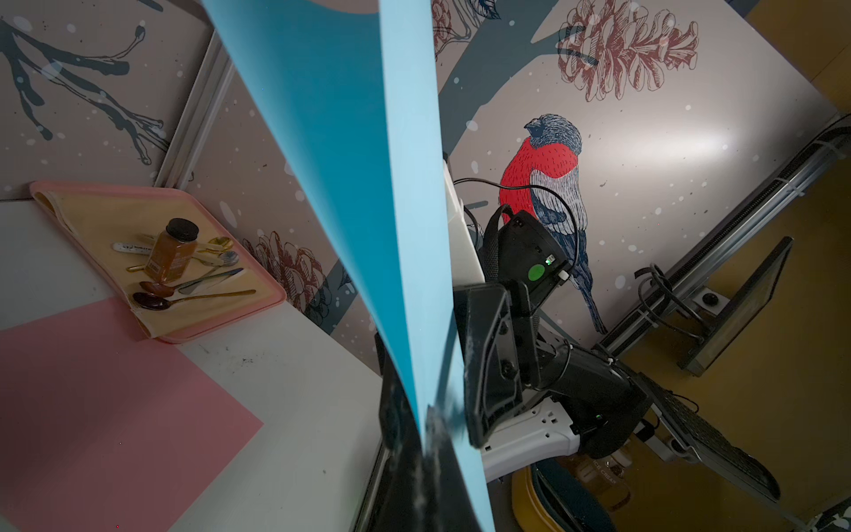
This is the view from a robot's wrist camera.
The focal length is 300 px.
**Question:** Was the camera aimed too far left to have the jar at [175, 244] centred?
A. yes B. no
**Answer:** B. no

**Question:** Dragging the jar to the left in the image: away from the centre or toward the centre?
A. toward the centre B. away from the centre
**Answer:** B. away from the centre

